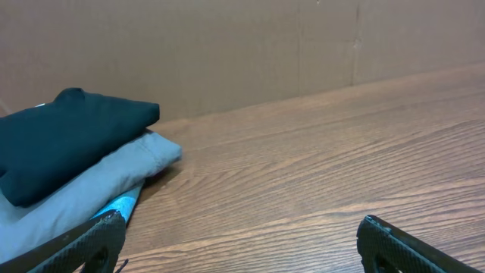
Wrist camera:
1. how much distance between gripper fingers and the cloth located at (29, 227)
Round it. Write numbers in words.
Twelve inches
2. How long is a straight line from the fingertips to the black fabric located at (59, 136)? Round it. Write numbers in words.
Fourteen inches
